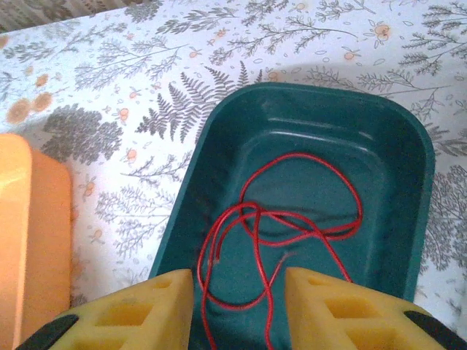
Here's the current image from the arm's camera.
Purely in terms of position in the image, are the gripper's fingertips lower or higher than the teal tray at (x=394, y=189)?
In the image, the gripper's fingertips appear lower than the teal tray at (x=394, y=189).

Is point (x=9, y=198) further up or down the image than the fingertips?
Point (x=9, y=198) is further up in the image.

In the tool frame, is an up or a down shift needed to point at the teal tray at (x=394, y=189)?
It's down.

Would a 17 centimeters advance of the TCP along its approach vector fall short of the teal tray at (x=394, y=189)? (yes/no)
No.

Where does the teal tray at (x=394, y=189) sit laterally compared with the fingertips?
From here, 12.6 centimeters to the right.

